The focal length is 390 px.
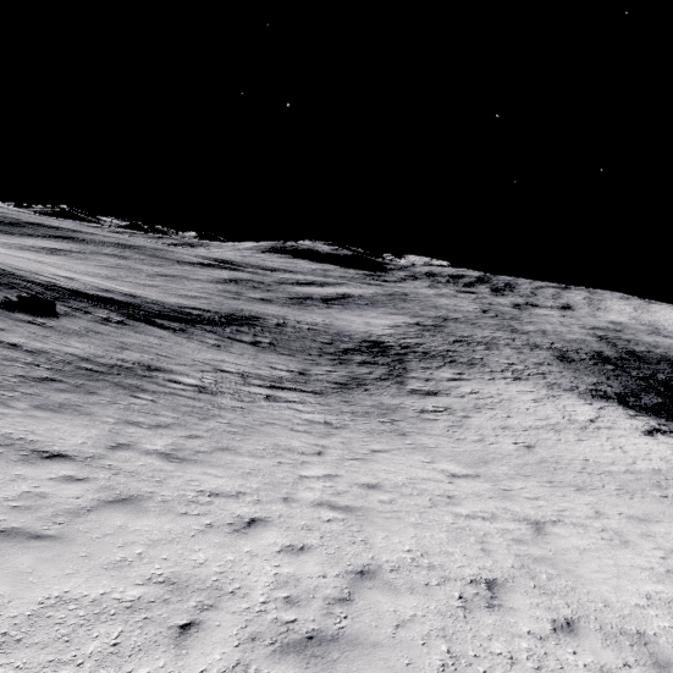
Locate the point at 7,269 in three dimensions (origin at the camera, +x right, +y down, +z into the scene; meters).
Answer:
(-22.69, -4.57, 26.84)

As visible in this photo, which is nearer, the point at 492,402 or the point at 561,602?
the point at 561,602

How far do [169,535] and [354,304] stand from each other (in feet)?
203

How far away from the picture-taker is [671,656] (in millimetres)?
5408

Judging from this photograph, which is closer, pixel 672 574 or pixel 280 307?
pixel 672 574

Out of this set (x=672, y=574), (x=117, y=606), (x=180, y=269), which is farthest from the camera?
(x=180, y=269)

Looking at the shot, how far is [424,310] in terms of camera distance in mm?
69617

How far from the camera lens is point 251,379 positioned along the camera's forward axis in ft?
70.1

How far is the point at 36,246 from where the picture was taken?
64.5 m

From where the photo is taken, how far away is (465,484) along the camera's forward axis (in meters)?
12.0

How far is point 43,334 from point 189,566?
1676 cm

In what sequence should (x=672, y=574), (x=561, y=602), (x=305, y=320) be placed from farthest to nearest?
(x=305, y=320) → (x=672, y=574) → (x=561, y=602)

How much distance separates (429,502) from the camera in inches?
386

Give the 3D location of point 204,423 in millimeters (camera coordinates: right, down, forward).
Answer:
(-4312, 2862, 12611)

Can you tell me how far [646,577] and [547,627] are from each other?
4.00m

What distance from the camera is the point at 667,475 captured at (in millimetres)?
16020

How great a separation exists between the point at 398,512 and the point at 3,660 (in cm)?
715

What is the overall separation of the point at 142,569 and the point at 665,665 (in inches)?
279

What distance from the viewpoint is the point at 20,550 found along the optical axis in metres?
4.60

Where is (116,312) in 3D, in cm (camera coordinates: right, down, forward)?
(-1516, -162, 2680)

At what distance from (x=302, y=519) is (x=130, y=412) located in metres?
6.90

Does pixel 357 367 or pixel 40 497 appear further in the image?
pixel 357 367

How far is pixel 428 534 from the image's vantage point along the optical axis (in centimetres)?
789
